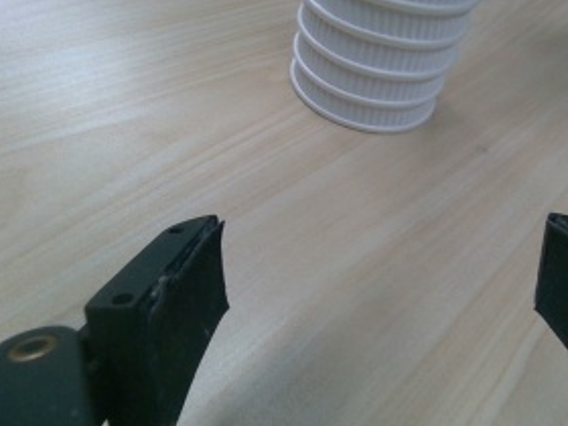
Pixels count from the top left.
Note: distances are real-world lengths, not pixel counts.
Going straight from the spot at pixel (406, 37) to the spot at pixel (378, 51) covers 13 mm.
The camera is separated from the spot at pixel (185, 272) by 79 mm.
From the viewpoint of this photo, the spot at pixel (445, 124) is 222 mm away.
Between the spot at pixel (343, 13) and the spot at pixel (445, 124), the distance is 84 mm.
